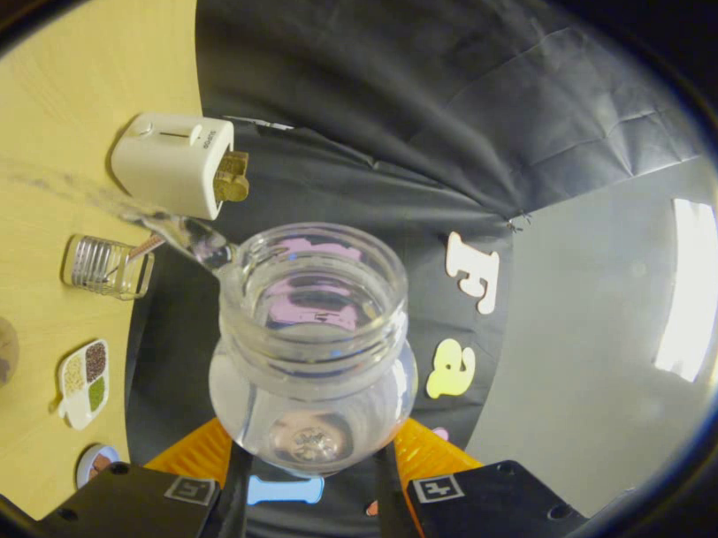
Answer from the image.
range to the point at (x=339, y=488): 70.5cm
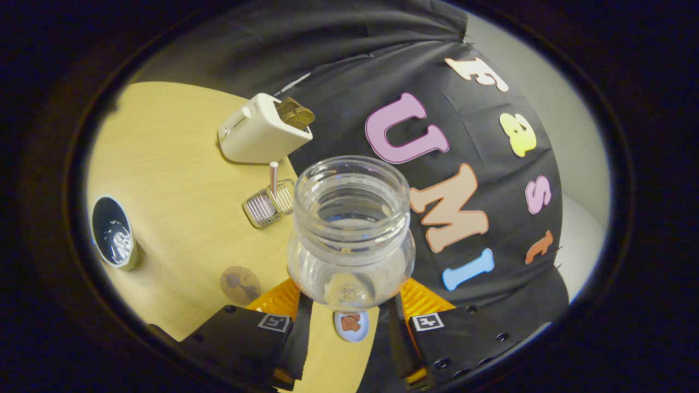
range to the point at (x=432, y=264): 71.0cm
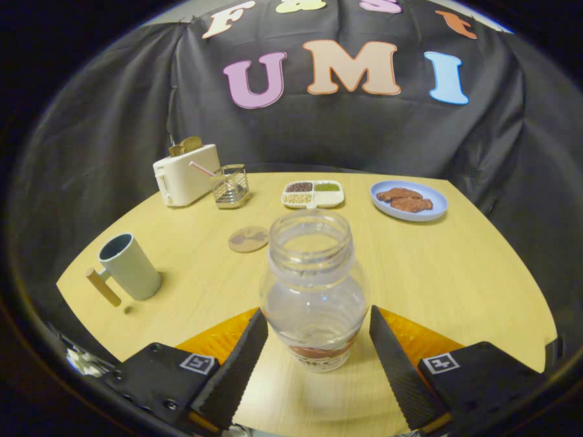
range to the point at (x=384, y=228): 38.1cm
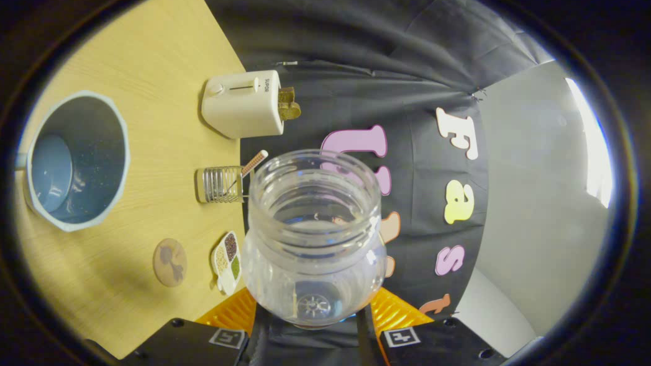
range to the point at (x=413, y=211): 86.8cm
